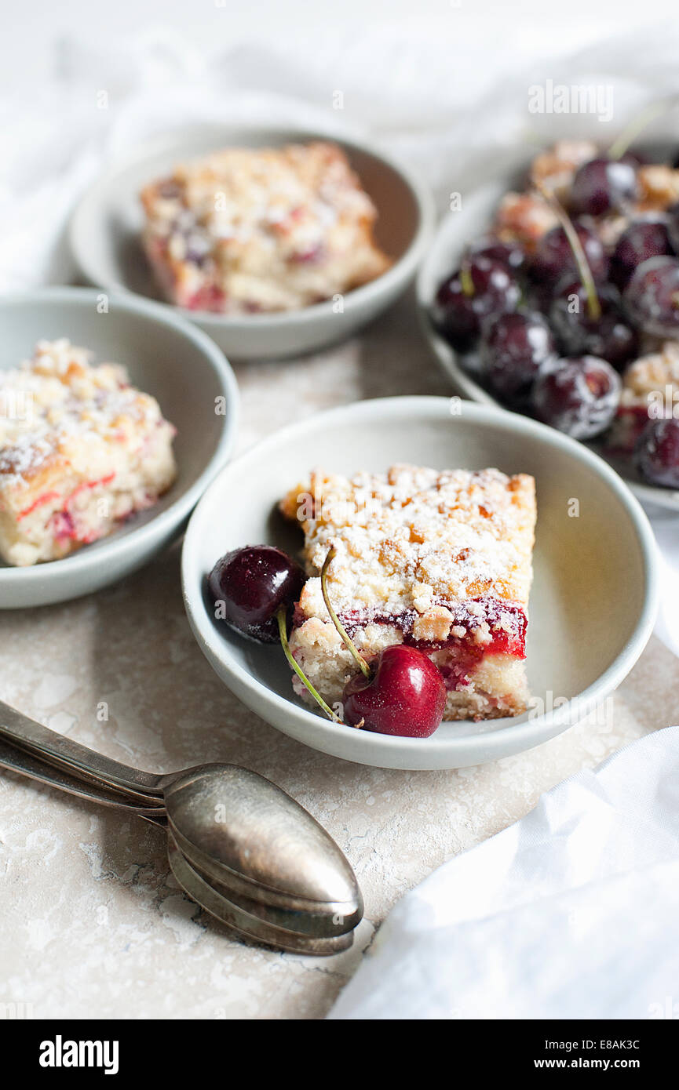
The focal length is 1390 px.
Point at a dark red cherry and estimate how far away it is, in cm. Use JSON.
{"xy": [397, 695], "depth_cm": 36.0}
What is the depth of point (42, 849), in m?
0.372
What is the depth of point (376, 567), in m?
0.389
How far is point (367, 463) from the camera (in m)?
0.445
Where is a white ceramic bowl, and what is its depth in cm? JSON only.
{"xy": [566, 567], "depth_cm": 42.4}
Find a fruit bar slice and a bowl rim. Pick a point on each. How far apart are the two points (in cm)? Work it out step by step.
Fruit bar slice: at (421, 579), depth ≈ 38.4 cm
Bowl rim: at (433, 743), depth ≈ 35.3 cm
Gap across the image ≈ 4.1 cm
Depth gap = 38.4 - 35.3 = 3.1 cm
Straight-line distance = √(gap across the image² + depth gap²) = √(4.1² + 3.1²) = 5.1 cm
